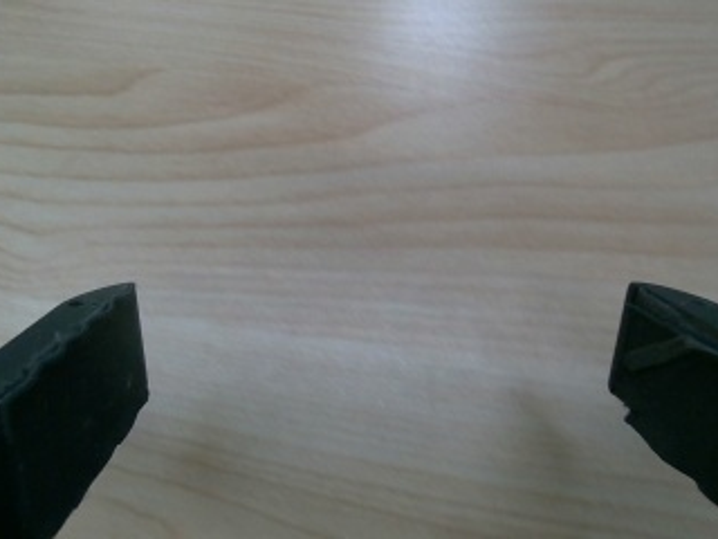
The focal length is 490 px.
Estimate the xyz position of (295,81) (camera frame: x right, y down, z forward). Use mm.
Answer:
(-21, -62, 159)

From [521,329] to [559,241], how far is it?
29 millimetres

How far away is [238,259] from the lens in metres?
0.130

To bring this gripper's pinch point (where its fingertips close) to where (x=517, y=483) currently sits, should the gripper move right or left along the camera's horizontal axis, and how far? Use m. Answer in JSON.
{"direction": "right", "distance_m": 0.031}

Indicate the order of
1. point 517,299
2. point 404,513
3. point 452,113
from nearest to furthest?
point 404,513 < point 517,299 < point 452,113

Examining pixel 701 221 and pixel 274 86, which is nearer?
pixel 701 221

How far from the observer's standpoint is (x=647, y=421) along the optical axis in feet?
0.264

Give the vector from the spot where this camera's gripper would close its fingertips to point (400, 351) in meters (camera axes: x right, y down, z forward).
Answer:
(0.007, 0.013, 0.007)

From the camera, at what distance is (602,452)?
11.0cm

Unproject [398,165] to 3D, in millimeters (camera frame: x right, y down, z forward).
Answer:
(11, -31, 145)

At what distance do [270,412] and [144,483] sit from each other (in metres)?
0.031

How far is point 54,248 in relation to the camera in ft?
0.425

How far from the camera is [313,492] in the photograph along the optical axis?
0.105 m

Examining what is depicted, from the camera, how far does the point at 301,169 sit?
14.3cm

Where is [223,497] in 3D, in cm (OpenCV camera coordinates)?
(-2.9, 4.9, 10.4)

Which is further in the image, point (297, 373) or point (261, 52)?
point (261, 52)

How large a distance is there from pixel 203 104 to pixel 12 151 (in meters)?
0.060

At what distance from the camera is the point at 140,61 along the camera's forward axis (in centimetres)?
16.3

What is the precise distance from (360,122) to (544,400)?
0.311 feet

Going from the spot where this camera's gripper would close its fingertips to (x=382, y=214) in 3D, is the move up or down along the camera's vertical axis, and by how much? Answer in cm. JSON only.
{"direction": "up", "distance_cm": 2.2}

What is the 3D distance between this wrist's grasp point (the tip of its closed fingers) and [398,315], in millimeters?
14

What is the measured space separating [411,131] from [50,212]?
0.357 ft

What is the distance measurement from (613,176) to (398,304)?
0.076m

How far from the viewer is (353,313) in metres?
0.124

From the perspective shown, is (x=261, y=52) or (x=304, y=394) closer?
(x=304, y=394)

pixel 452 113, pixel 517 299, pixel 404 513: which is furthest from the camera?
pixel 452 113

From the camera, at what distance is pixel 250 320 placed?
12.2 cm
